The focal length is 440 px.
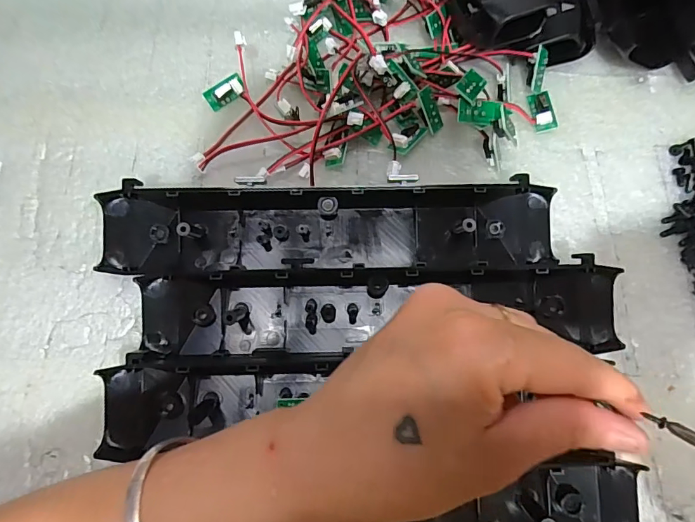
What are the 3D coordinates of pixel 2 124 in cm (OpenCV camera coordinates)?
(-23.1, -9.2, 29.3)

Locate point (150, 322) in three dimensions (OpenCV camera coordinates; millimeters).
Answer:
(-116, 36, 257)

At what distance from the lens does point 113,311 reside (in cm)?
26.4

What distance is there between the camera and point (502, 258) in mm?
276

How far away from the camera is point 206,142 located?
298 millimetres

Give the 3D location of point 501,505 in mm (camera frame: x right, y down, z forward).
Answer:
(82, 130, 232)

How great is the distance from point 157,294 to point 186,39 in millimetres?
196

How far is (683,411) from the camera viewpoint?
25.1 cm

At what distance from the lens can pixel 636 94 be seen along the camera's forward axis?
31.2 cm

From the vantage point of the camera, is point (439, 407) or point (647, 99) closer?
point (439, 407)

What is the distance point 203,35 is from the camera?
32.5 centimetres

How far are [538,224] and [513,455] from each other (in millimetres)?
173

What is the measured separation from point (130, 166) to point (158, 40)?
0.340ft

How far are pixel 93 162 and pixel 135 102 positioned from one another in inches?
2.05

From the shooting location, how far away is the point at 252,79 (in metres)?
0.310

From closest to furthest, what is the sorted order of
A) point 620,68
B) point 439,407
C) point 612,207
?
point 439,407
point 612,207
point 620,68

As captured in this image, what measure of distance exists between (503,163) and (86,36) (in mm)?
314

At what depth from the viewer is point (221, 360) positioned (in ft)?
0.805

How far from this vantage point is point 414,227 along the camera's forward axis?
279 millimetres

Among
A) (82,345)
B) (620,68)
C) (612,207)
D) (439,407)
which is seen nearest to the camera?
(439,407)

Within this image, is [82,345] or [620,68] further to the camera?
[620,68]

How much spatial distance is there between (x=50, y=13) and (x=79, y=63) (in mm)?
54
